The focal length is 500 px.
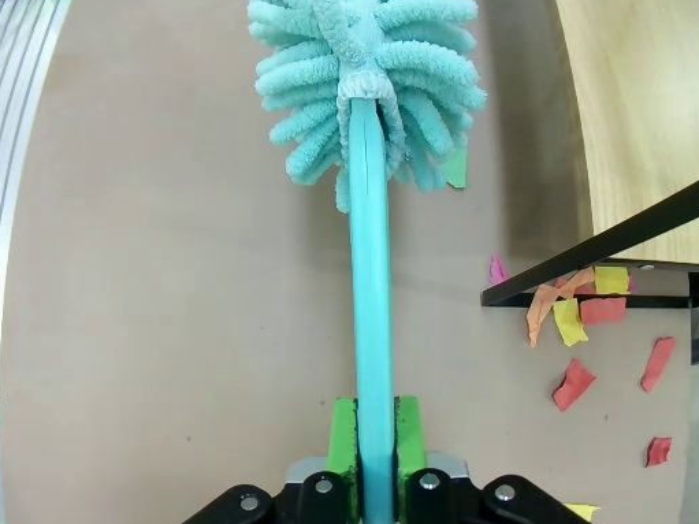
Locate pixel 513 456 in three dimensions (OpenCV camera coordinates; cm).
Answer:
(11.8, 13.7, 32.4)

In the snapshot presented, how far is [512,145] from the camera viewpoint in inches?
14.39

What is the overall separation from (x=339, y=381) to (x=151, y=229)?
0.190m

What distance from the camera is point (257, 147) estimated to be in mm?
381

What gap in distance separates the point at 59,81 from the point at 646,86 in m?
0.483

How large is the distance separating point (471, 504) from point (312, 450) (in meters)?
0.255

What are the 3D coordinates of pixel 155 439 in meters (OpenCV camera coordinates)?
(-0.148, 0.135, 0.345)

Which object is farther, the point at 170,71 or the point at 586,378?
the point at 170,71

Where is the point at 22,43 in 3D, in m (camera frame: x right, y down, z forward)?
(-0.481, -0.333, 0.581)

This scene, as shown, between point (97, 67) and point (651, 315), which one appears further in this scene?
point (97, 67)

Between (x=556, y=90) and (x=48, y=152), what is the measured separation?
44.9 centimetres

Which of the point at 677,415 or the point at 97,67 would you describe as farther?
the point at 97,67

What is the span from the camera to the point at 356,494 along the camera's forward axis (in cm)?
11.7

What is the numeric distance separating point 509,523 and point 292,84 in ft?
0.408

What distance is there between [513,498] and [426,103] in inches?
4.22

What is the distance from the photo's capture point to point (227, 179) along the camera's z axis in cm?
37.8

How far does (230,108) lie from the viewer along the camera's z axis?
15.32 inches

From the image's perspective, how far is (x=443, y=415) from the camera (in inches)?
13.14

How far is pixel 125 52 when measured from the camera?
1.349ft

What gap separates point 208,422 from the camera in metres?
0.345

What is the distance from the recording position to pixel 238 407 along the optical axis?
34.6 cm
